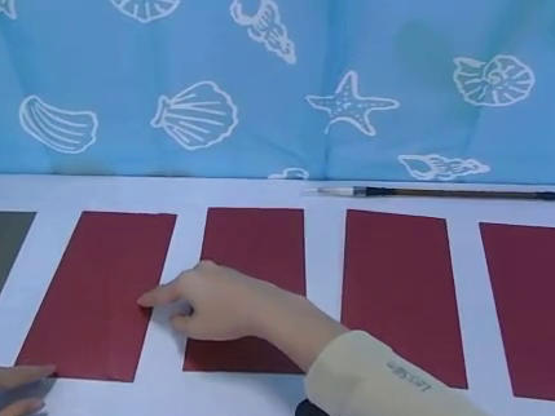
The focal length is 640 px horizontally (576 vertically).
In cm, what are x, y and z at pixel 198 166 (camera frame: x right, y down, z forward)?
(-9.4, -5.5, 76.0)

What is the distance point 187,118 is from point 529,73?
36.5 centimetres

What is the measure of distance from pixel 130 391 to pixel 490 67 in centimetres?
48.0

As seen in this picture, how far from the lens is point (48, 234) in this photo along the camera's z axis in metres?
0.702

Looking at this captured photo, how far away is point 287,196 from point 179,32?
0.806 ft

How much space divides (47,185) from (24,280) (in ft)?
0.523

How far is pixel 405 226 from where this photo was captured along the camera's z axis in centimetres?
72.0

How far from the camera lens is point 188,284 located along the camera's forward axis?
1.831 ft

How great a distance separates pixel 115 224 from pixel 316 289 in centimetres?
23.9

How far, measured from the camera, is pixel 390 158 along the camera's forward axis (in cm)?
74.9

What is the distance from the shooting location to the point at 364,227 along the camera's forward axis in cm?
71.6

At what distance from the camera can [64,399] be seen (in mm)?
564

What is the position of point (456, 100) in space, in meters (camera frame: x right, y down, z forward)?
(0.192, -0.128, 0.682)

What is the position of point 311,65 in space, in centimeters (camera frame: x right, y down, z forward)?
(3.5, -16.3, 64.8)

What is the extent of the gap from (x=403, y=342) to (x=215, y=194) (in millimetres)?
280

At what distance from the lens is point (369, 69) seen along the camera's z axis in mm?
661

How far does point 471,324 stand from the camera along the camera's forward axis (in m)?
0.621

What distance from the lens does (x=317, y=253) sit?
0.682m
